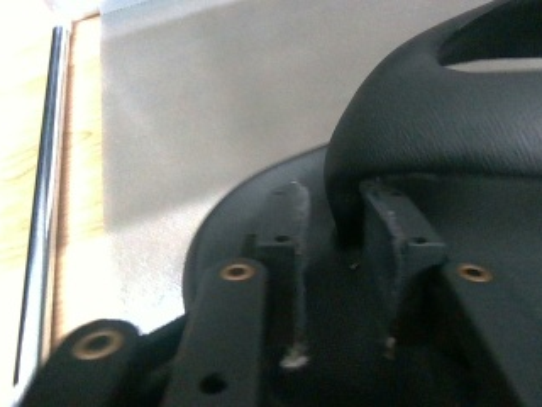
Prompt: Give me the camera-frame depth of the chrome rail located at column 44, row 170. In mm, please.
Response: 187 mm

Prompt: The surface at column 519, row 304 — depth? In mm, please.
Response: 61 mm

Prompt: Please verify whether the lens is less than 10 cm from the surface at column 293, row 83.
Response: no

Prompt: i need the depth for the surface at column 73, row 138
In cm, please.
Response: 19.9 cm

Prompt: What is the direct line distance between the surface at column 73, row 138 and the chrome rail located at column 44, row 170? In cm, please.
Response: 2.3 cm

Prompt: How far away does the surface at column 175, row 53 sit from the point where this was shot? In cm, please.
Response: 21.8 cm

